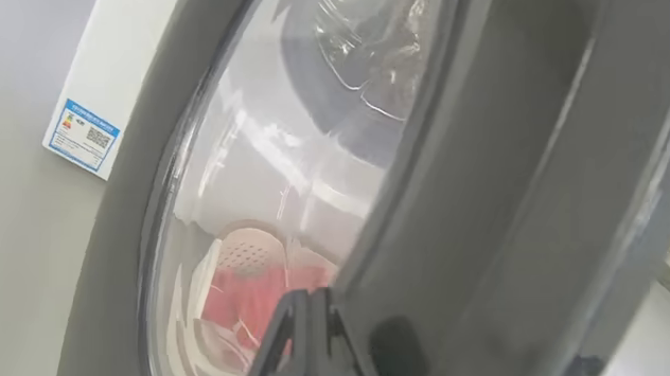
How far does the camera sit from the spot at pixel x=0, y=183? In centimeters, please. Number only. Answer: 67.5
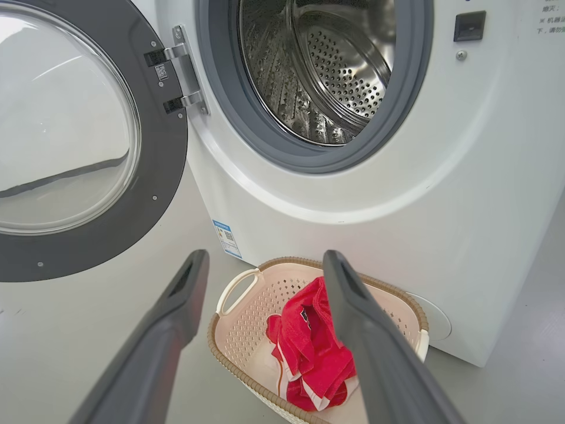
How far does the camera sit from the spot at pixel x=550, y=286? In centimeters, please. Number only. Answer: 59.8
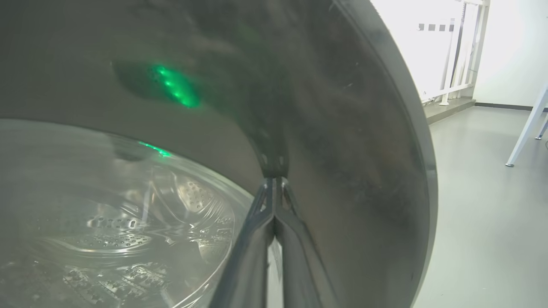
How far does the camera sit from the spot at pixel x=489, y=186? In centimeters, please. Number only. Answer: 98.7
